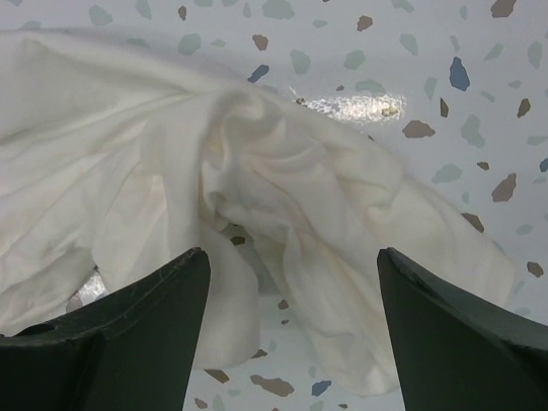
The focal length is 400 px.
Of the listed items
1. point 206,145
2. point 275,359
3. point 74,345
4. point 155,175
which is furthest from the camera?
point 275,359

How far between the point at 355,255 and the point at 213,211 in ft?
0.283

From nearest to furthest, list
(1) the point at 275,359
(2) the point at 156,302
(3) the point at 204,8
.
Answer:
(2) the point at 156,302 → (3) the point at 204,8 → (1) the point at 275,359

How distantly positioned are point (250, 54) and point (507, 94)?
0.170m

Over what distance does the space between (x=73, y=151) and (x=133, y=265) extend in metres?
0.106

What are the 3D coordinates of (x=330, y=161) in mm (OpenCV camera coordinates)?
(31, -24, 219)

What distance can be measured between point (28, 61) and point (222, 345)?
17.8cm

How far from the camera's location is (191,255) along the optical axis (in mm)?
133

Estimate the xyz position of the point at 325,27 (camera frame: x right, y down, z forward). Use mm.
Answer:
(33, -112, 251)

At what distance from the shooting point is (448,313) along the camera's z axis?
82 millimetres

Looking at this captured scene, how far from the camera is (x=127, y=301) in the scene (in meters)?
0.094

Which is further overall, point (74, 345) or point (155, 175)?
point (155, 175)

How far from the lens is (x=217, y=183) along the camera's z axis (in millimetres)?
156

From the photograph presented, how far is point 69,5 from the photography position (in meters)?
0.253

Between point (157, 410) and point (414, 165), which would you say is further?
point (414, 165)

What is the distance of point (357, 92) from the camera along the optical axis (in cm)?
25.4

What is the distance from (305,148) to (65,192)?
12.6 cm

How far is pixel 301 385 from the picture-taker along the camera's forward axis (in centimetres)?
27.5

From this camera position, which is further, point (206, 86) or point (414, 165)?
point (414, 165)

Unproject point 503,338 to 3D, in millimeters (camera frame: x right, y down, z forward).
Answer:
(38, 22, 64)

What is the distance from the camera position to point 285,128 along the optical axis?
0.184 meters

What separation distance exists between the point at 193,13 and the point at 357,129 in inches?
4.94

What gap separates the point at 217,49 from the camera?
0.254 meters
